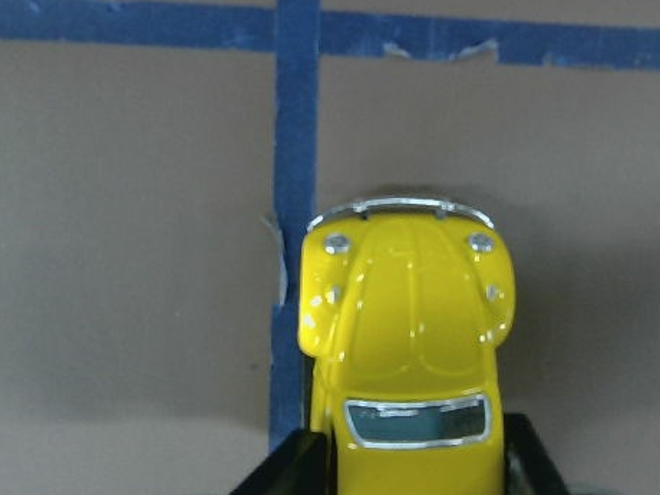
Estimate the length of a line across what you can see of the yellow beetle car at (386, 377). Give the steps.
Physical size ~ 3.7 cm
Endpoints: (313, 377), (497, 377)
Apparent size = 497 - 313 = 184 px
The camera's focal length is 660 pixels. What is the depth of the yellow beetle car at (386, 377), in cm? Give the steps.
Depth = focal length * physical size / apparent size = 660 * 3.7 / 184 = 13.3 cm
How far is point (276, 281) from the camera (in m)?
0.16
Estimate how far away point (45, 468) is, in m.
0.16
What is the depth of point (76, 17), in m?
0.15
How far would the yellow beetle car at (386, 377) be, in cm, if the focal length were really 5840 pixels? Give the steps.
Depth = focal length * physical size / apparent size = 5840 * 3.7 / 184 = 117.4 cm
